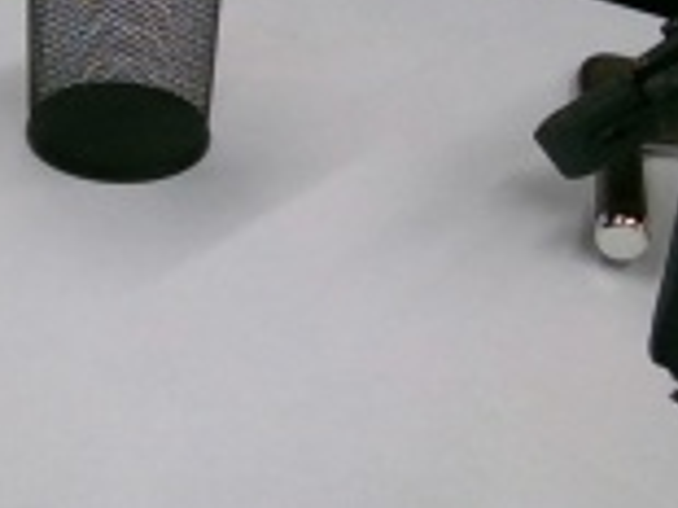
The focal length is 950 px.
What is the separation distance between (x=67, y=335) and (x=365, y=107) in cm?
22.2

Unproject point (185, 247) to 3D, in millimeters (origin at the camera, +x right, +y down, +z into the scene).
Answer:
(-59, -2, 362)

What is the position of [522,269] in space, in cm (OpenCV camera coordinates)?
(6.8, 0.5, 38.9)

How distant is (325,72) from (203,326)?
8.74 inches

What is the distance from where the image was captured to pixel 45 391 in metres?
0.289

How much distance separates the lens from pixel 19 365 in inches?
11.64

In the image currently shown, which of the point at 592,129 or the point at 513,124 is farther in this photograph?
the point at 513,124

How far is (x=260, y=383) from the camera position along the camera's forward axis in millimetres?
311

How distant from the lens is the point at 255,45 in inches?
20.70

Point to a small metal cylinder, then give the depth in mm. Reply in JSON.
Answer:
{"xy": [618, 229], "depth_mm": 392}

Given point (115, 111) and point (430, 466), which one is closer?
point (430, 466)

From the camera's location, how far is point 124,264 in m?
0.347

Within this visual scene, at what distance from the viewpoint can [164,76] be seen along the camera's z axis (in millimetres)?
370

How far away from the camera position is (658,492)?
0.306 metres

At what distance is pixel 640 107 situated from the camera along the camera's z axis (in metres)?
0.384

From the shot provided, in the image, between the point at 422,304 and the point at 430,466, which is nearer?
the point at 430,466

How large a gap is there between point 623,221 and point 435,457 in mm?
143

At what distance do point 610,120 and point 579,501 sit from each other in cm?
15.6
